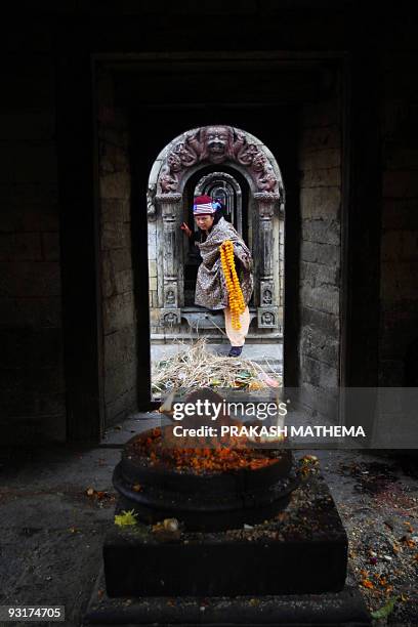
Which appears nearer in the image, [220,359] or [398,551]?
[398,551]

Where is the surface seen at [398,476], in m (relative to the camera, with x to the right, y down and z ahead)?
(1.46, 1.26, 5.27)

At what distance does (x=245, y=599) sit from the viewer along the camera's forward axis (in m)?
3.18

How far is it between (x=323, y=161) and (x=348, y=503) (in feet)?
9.92

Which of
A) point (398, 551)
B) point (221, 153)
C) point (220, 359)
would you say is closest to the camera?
point (398, 551)

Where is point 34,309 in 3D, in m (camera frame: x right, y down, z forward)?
(-1.47, -0.03, 5.75)

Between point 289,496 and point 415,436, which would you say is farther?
point 415,436

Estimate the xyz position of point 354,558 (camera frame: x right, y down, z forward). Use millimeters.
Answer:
(859, 1444, 4016)

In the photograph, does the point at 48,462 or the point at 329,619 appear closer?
the point at 329,619

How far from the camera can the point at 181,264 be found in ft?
39.3

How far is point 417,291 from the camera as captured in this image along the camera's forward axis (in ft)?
18.5

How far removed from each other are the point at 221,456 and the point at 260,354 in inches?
272

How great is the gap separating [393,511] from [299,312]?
8.48 ft

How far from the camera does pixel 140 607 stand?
3.14 metres

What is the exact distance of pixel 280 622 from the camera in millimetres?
3078

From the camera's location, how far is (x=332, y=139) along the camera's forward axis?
19.6 ft

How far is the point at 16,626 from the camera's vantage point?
11.3 feet

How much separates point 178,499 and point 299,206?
13.5ft

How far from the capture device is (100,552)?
13.6ft

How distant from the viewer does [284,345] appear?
6.98 m

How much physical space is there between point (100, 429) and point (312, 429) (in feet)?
6.22

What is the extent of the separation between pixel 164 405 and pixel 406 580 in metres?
1.67

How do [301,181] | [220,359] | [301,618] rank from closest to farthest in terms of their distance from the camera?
[301,618] → [301,181] → [220,359]
